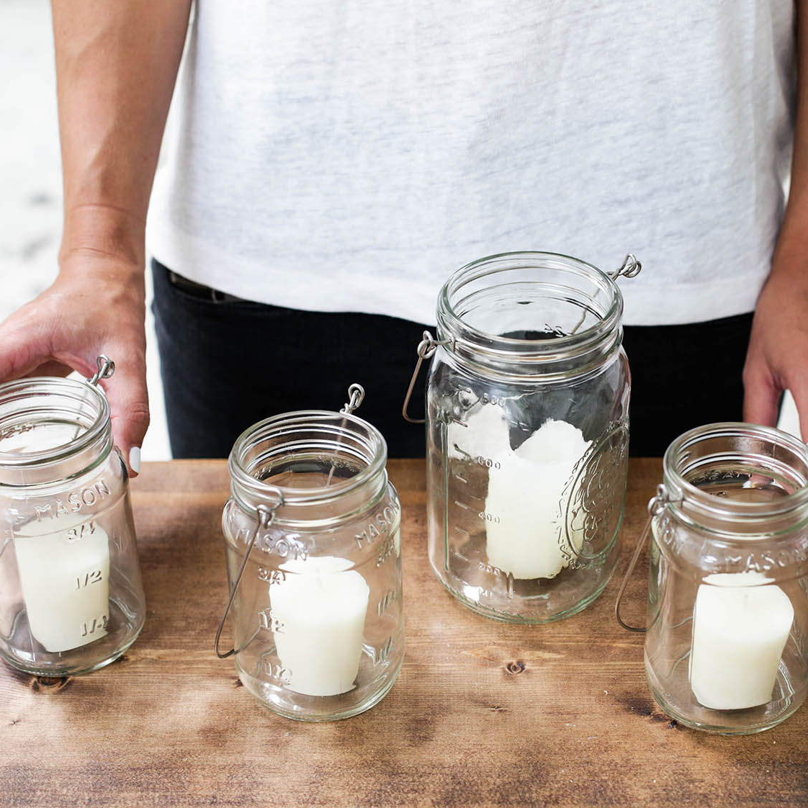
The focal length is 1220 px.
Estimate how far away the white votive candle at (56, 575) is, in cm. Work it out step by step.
Opposite edges: (63, 516), (63, 651)
True span ≈ 8.8 cm
Span in pixels = 651 - 516 = 135 px
Distance = focal length · true span / span in pixels = 1220 · 8.8 / 135 = 79.5 cm
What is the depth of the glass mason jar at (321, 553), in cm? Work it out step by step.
Opposite edges: (302, 410), (312, 719)
True span ≈ 19.3 cm
Span in pixels = √((312 - 302)² + (719 - 410)²) = 309 px
Distance = focal length · true span / span in pixels = 1220 · 19.3 / 309 = 76.2 cm
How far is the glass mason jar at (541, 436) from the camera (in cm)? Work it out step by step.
Opposite edges: (532, 252), (508, 620)
True span ≈ 25.1 cm
Span in pixels = √((532 - 508)² + (620 - 252)²) = 369 px
Distance = focal length · true span / span in pixels = 1220 · 25.1 / 369 = 83.0 cm
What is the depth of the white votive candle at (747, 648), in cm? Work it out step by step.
Opposite edges: (740, 572), (740, 709)
True span ≈ 8.3 cm
Span in pixels = 709 - 572 = 137 px
Distance = focal length · true span / span in pixels = 1220 · 8.3 / 137 = 73.9 cm
